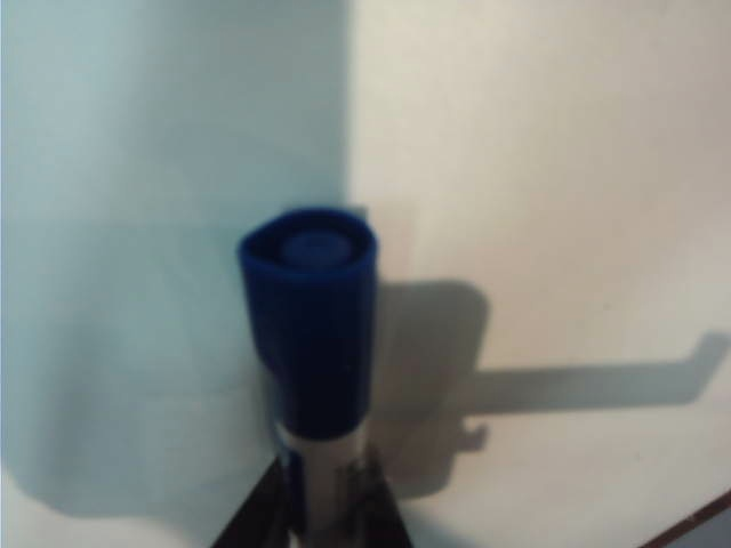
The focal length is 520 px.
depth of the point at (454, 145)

around 7 cm

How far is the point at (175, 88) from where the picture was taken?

around 6 cm

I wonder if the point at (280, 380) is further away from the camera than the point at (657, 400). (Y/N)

N

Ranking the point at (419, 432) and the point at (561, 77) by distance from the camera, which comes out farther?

the point at (419, 432)

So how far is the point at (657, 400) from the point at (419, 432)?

around 5 cm

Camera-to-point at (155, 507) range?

around 11 cm

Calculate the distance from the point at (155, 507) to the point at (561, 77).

around 11 cm

